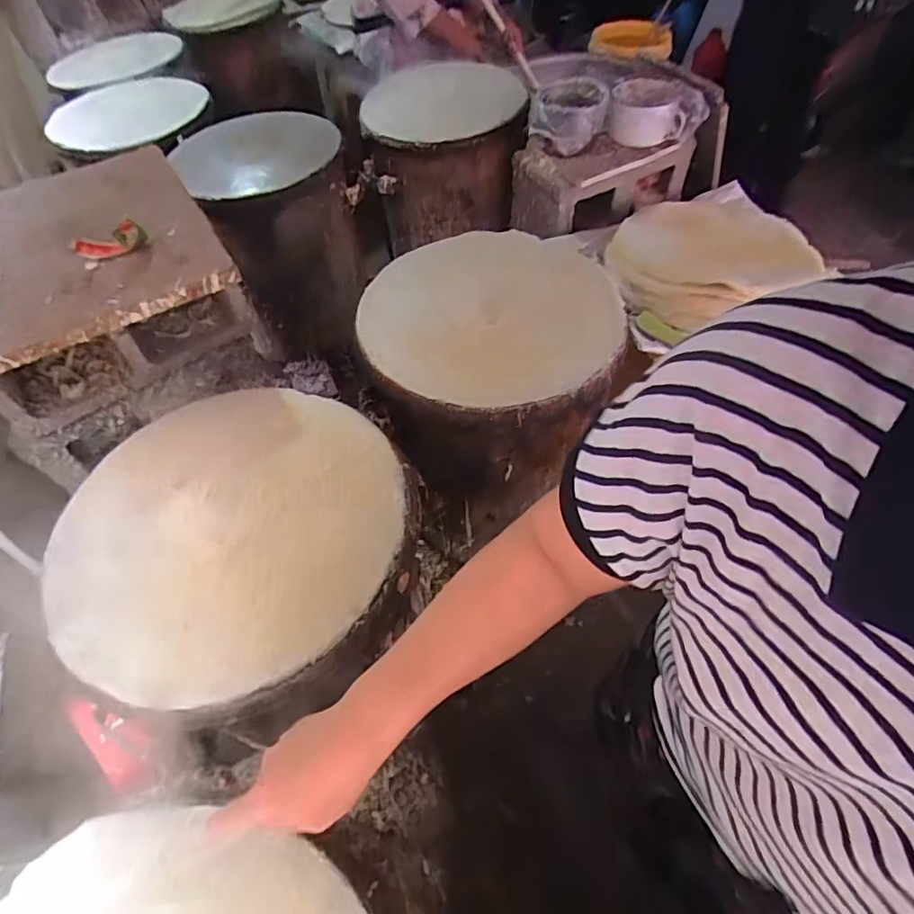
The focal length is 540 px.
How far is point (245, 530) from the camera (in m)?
0.574
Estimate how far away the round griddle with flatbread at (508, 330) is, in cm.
78.7
